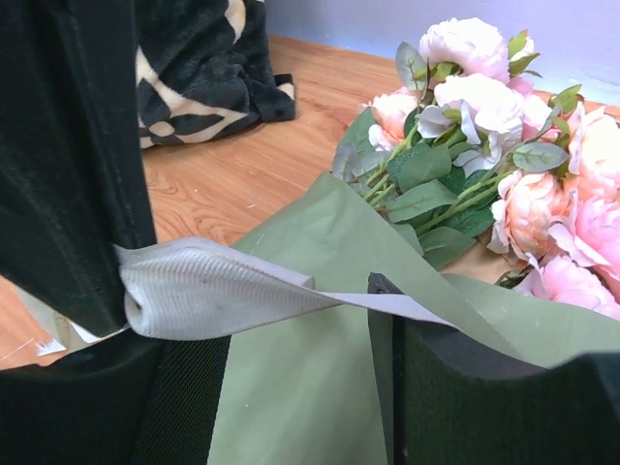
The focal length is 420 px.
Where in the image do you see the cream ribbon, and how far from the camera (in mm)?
(221, 291), 87 mm

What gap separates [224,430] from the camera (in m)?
0.178

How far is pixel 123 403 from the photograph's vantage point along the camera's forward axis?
0.063m

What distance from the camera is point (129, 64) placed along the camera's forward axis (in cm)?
7.2

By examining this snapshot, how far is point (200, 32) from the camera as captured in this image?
1.330 feet

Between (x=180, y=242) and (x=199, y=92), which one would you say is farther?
(x=199, y=92)

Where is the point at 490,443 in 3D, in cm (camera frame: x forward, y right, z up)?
(5.1, 2.2, -2.6)

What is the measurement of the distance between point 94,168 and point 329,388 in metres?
0.129

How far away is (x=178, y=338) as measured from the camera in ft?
0.289

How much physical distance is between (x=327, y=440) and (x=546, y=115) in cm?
27.3

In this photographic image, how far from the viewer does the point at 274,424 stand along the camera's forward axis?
0.169m

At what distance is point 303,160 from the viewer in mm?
402

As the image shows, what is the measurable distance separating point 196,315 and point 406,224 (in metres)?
0.187

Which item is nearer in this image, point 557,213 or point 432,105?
point 557,213

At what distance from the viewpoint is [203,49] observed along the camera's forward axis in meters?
0.408

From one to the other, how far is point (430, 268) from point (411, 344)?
0.093 meters

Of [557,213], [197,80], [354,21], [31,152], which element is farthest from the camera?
[354,21]

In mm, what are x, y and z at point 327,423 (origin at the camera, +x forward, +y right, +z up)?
(159, 7, -73)
